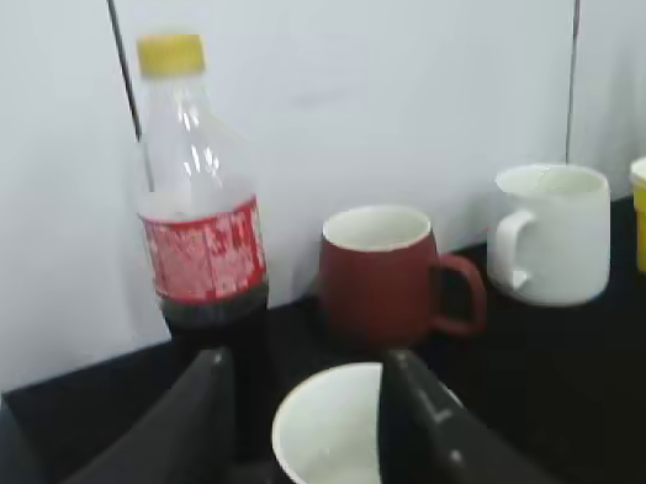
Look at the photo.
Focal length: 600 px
If tape were laid horizontally from the left edge of the picture, which would it reach using less tape, the white mug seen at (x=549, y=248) or the cup? Return JSON.
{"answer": "the cup"}
Sharing only one half of the picture, right or left, which half would mostly show the white mug? Return JSON.
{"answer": "right"}
Looking from the camera, where would a wedge on the handle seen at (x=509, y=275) stop it from drifting sideways into the cup, right or left? Return JSON.
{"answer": "left"}
If the image were rotated a full 360 degrees, which side would the handle be on, left or right? Return JSON.
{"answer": "right"}
